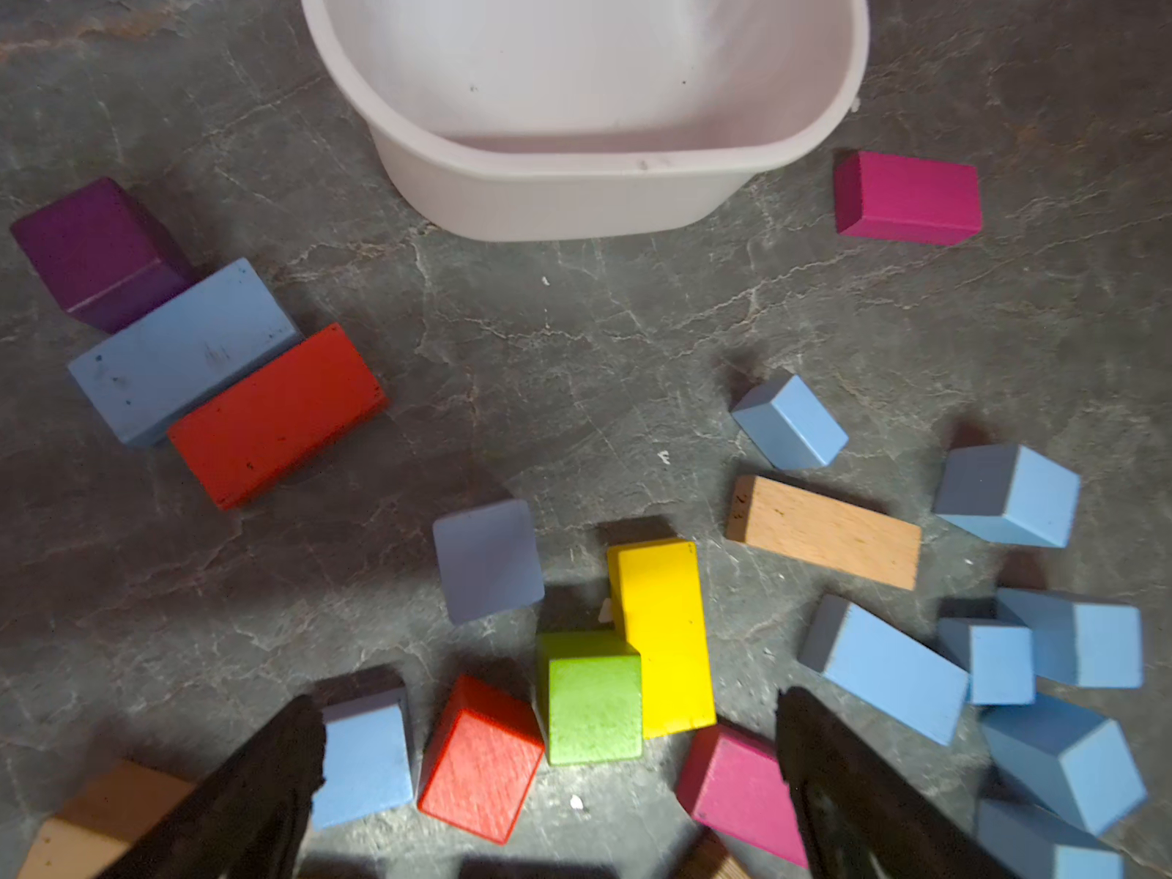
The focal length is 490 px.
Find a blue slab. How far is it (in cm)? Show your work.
Location: (1061, 752)
Edges: (1036, 802), (1092, 712)
Span in the image = √((1092 − 1036)² + (802 − 712)²) = 106 px
True span ≈ 4.0 cm
Depth = focal length × true span ÷ span in the image = 490 × 4.0 ÷ 106 = 18.5 cm
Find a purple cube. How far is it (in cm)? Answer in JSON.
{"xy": [109, 261], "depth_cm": 14.1}
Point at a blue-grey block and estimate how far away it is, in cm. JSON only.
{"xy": [162, 368], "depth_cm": 15.4}
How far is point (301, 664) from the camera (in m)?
0.17
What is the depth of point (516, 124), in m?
0.20
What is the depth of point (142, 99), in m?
0.17
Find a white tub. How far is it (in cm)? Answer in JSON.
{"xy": [558, 117], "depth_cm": 19.9}
